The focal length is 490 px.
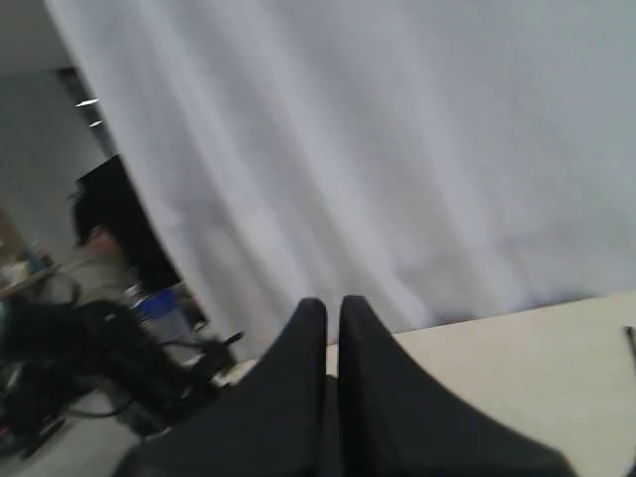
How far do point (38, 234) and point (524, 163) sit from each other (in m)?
4.071

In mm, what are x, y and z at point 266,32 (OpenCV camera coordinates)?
(-77, -284, 749)

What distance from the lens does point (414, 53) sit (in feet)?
2.199

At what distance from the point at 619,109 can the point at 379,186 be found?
32.8 centimetres

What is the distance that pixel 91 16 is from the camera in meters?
0.838

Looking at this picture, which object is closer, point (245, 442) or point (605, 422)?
point (245, 442)

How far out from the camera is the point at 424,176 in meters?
0.732

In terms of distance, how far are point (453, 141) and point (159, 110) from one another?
530 millimetres

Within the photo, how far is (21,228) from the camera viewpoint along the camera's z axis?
388.6 cm

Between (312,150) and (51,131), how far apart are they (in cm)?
369.7

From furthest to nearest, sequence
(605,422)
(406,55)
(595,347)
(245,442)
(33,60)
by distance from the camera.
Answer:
1. (33,60)
2. (406,55)
3. (595,347)
4. (605,422)
5. (245,442)

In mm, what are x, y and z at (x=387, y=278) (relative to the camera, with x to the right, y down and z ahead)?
(117, 100, 822)

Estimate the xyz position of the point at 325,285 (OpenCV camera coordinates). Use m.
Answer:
(0.015, 0.121, 0.886)

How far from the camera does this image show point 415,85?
0.686 meters

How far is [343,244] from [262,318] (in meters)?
0.259

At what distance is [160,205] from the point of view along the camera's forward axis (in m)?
0.952

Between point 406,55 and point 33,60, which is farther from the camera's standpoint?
point 33,60

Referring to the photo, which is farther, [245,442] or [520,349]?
[520,349]

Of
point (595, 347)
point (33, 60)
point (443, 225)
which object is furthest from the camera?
point (33, 60)

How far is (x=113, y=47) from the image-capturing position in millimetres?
860

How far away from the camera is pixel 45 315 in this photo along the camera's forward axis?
0.554 metres

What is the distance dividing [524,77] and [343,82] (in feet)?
0.806

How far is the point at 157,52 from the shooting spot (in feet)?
2.768
